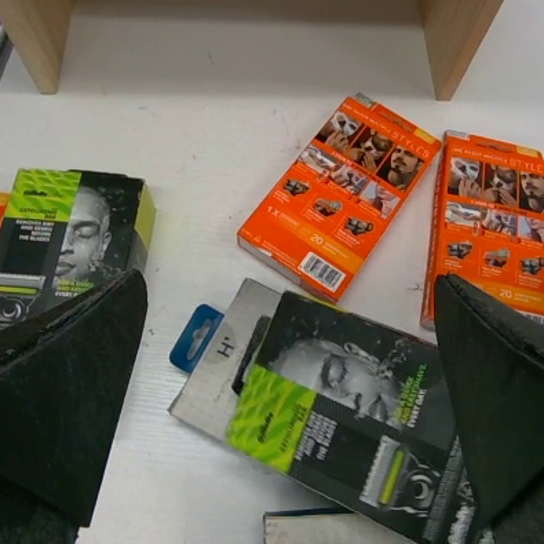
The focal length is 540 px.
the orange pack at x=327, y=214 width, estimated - 9.6 cm
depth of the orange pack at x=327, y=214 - 45.5 cm
